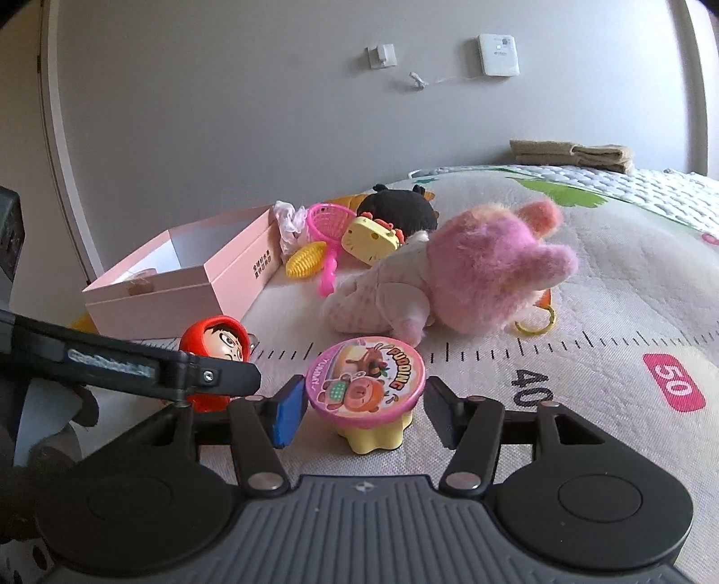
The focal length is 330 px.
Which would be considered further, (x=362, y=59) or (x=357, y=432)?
(x=362, y=59)

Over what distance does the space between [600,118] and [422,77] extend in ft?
2.30

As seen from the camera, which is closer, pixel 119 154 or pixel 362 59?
pixel 362 59

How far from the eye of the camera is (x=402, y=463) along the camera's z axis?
0.399ft

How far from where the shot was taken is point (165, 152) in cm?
102.2

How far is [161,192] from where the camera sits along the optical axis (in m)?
1.09

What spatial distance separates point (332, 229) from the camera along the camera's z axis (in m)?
0.35

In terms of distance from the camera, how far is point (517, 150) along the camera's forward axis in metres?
0.88

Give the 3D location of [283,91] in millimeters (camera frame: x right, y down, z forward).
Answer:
(-285, -698, 940)

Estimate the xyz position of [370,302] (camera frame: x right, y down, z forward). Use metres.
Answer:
(0.002, 0.002, 0.197)

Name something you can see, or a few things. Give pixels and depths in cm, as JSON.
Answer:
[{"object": "pudding cup", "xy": [366, 395], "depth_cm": 10.2}, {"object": "mat", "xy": [607, 314], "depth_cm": 17.6}]

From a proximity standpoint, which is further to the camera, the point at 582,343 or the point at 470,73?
the point at 470,73

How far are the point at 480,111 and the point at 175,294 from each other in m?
1.08

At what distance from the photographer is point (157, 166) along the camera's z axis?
104.4 cm

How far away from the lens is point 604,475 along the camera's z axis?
1.81 inches

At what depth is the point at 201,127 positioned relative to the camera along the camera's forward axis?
987mm

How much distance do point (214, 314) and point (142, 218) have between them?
1279 mm

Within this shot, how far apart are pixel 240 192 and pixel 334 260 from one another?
38.38 inches
